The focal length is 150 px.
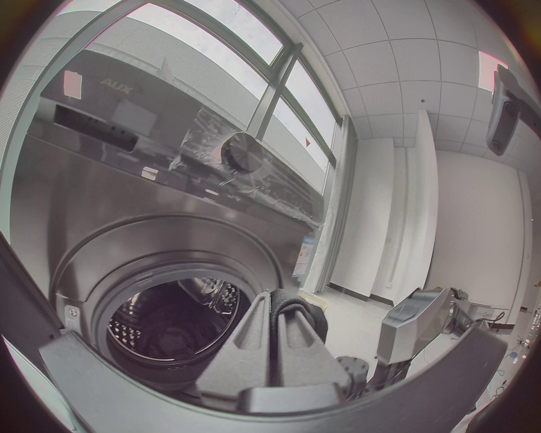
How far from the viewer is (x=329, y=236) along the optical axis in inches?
72.17

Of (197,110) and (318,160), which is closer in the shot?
(197,110)

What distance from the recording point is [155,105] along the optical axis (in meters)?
0.109

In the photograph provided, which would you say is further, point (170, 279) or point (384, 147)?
point (384, 147)

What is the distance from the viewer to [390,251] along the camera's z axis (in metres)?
1.997

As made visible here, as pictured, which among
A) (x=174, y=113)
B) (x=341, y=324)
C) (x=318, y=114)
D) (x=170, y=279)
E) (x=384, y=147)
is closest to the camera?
(x=174, y=113)

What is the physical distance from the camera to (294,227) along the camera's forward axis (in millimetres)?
311

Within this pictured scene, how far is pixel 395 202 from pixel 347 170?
110.4 cm

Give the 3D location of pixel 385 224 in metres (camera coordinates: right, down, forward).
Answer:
(1.843, 0.127, 1.964)

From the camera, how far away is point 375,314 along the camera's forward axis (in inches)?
54.88

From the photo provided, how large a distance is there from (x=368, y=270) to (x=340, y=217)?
992 mm

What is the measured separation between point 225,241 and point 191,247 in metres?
0.050

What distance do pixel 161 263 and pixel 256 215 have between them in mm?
154

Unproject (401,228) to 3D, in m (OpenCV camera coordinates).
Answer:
(2.214, 0.201, 1.958)

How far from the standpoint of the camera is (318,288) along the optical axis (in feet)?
6.057

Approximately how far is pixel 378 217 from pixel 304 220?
7.890 ft

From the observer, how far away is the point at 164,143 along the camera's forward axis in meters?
0.124

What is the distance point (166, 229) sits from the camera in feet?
0.497

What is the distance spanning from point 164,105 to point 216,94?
106.1 cm

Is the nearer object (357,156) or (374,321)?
(374,321)

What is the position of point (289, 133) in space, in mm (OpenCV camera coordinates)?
(195, -842, 1366)

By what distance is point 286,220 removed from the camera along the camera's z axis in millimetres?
288

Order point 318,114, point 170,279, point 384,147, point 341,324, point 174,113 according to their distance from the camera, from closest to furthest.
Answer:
point 174,113, point 170,279, point 341,324, point 318,114, point 384,147
